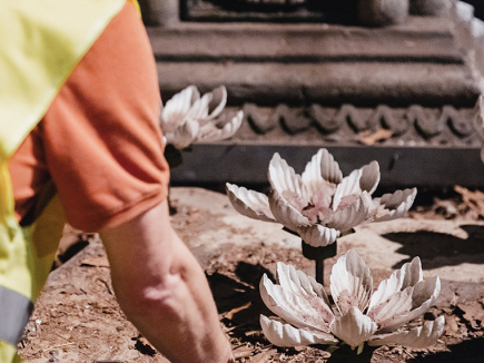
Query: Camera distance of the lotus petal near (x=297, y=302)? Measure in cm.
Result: 201.0 cm
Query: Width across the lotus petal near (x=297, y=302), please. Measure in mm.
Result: 76 mm
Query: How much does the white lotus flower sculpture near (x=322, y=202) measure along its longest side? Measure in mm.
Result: 351 mm
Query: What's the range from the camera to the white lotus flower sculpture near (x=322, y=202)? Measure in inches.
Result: 89.7 in
